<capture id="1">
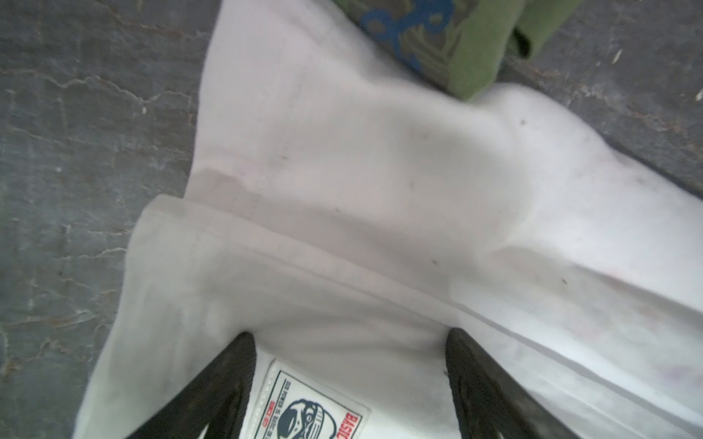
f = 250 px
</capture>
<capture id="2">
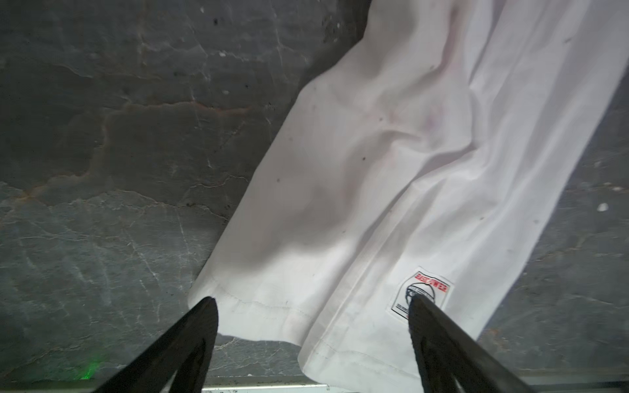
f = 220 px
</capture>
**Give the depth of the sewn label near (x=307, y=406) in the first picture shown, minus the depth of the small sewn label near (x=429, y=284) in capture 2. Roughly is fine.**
-6 cm

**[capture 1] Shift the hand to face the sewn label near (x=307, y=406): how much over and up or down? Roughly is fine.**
left by 2 cm, down by 2 cm

